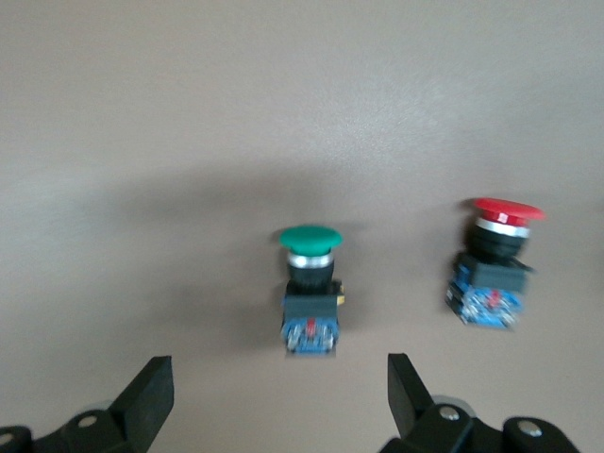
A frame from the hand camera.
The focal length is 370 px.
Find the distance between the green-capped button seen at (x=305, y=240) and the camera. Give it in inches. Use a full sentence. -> The green-capped button seen at (x=305, y=240) sits 8.5 in from the camera.
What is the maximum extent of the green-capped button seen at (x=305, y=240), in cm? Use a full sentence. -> The length of the green-capped button seen at (x=305, y=240) is about 3.7 cm.
